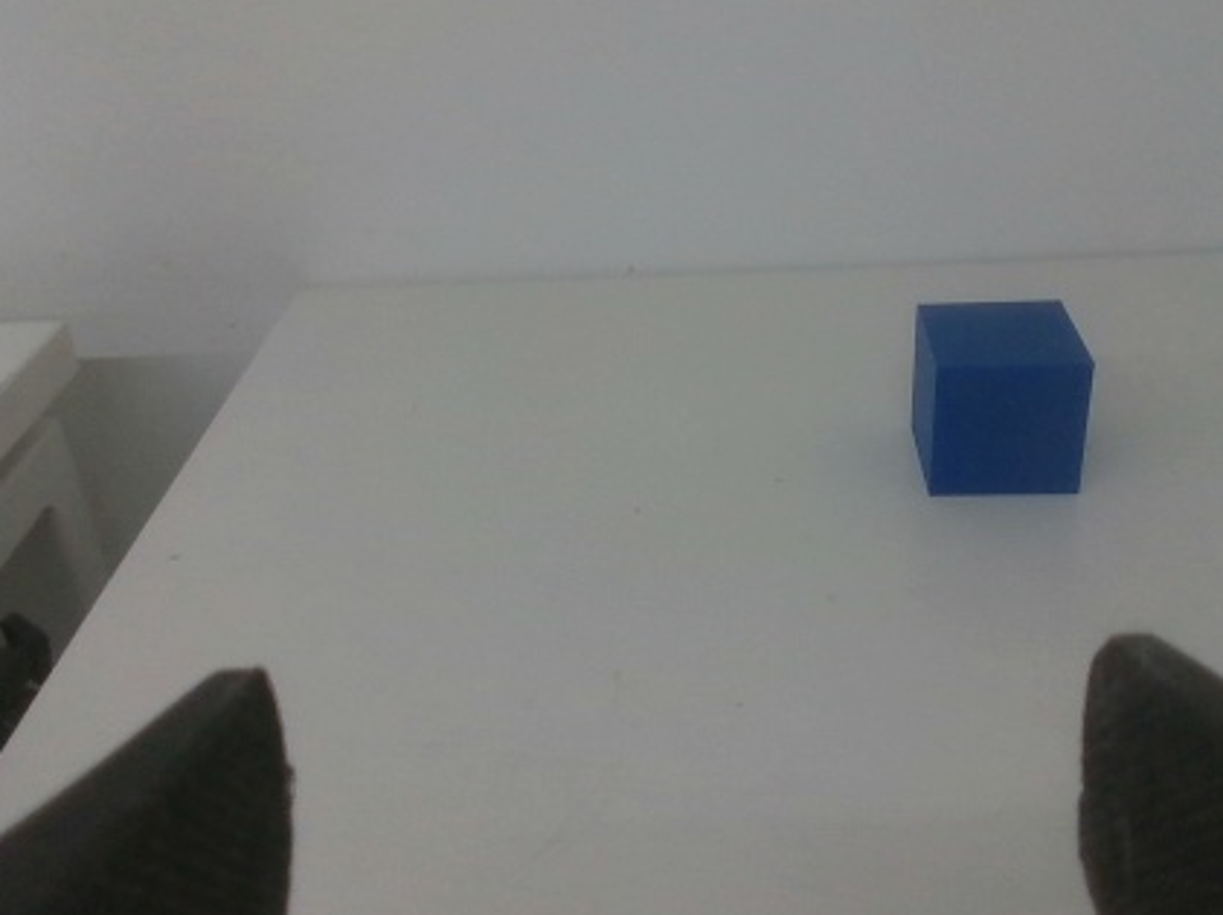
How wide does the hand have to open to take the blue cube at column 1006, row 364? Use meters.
around 0.058 meters
